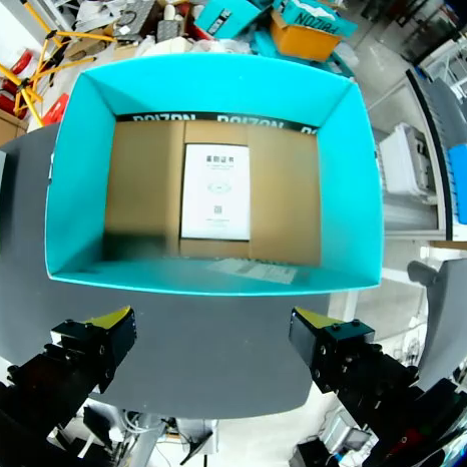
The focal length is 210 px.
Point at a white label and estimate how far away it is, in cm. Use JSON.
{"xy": [216, 209], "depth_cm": 34.6}
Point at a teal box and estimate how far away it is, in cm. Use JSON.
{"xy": [116, 90], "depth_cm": 24.5}
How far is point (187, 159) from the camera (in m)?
0.345
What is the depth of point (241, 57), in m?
0.194
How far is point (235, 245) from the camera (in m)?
0.346
